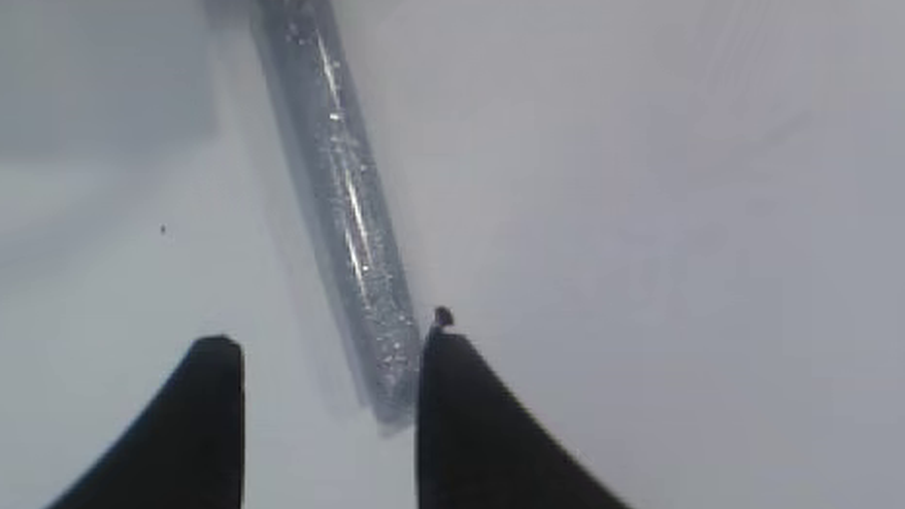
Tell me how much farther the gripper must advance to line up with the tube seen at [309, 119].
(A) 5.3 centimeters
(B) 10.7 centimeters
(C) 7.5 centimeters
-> C
